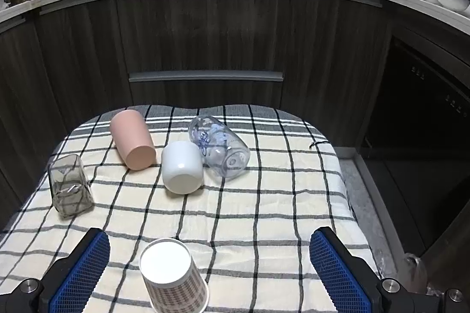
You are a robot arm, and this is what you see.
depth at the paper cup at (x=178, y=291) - 227 millimeters.
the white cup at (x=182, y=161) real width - 64 millimeters.
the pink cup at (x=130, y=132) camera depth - 460 millimeters.
